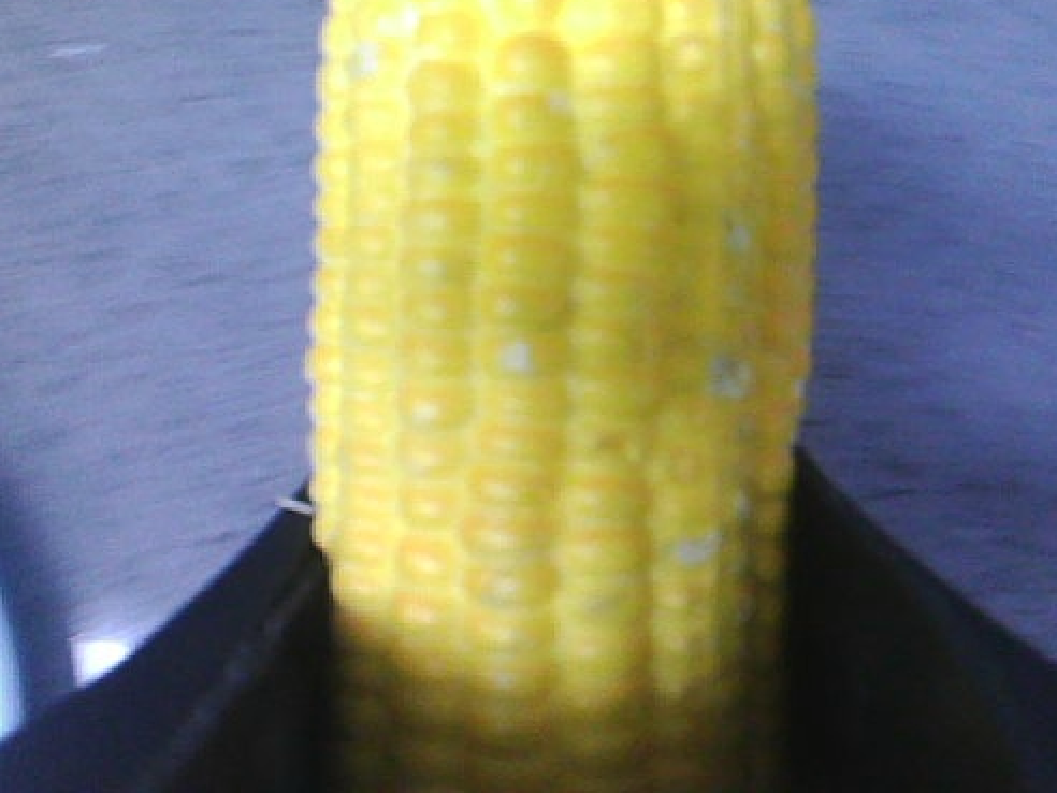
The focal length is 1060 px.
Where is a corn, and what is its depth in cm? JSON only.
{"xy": [566, 127], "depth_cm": 8.3}
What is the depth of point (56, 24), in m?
0.267
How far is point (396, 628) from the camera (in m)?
0.086
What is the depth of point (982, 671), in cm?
7.0
